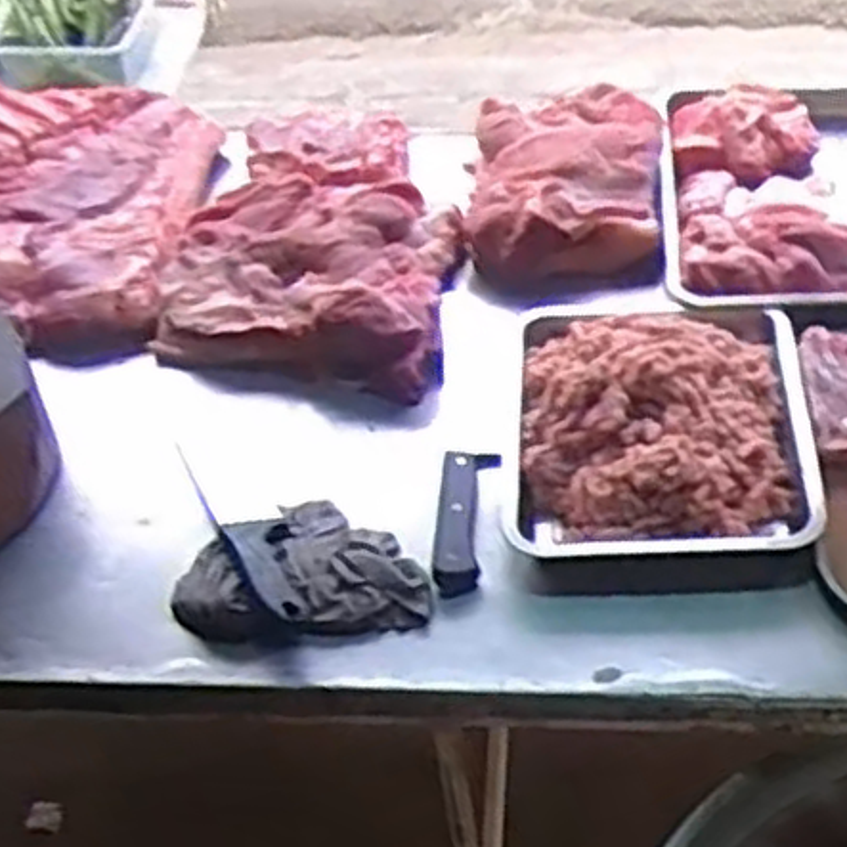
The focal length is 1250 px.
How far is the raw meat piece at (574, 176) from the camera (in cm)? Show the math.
Opposite edges: (562, 95), (562, 286)
True size ≈ 19.9 cm
Apparent size = 286 - 95 = 191 px
Distance from the camera = focal length · true size / apparent size = 1250 · 19.9 / 191 = 130.2 cm
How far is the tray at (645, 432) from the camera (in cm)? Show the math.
Opposite edges: (505, 455), (818, 455)
True size ≈ 26.7 cm
Apparent size = 818 - 505 = 313 px
Distance from the camera = focal length · true size / apparent size = 1250 · 26.7 / 313 = 106.6 cm
